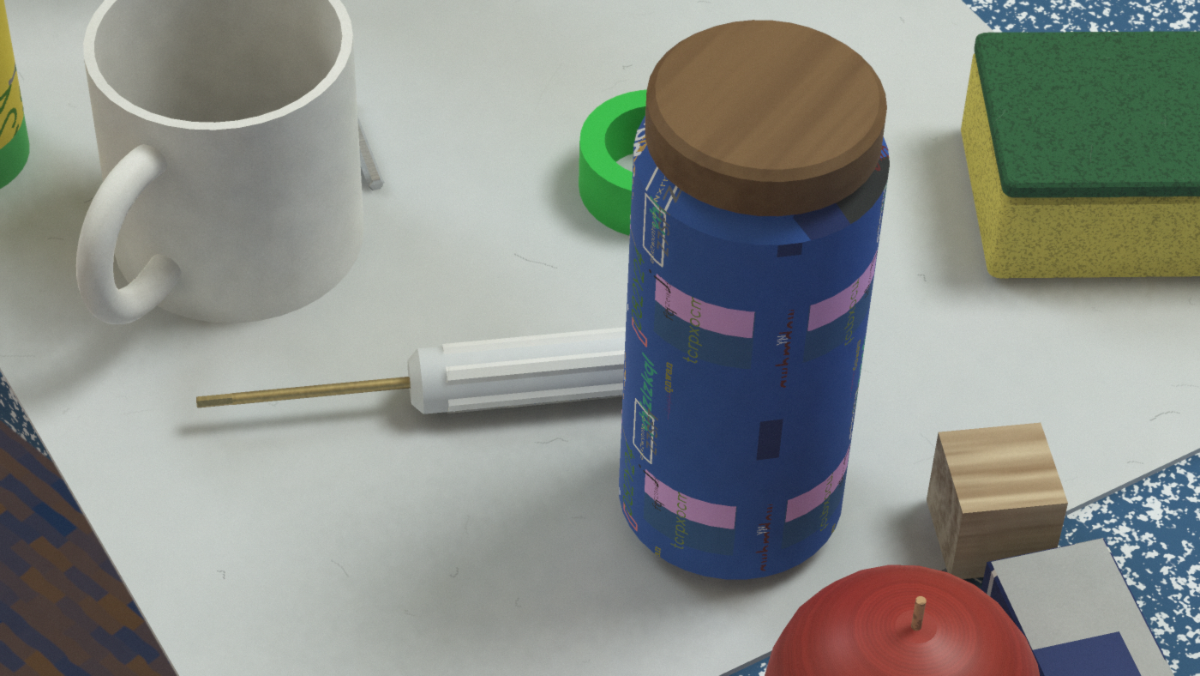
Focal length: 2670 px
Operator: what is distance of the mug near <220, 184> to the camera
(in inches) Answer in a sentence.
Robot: I'd estimate 29.2 inches.
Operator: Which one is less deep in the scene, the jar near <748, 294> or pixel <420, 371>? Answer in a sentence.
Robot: The nearer one is the jar near <748, 294>.
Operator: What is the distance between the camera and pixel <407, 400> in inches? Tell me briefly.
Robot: Around 30.1 inches.
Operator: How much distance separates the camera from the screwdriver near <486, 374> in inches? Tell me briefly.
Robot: 29.4 inches, roughly.
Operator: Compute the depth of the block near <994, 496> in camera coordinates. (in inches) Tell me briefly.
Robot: Looks like 27.9 inches.
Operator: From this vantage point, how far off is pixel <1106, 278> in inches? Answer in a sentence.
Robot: That's 31.7 inches.
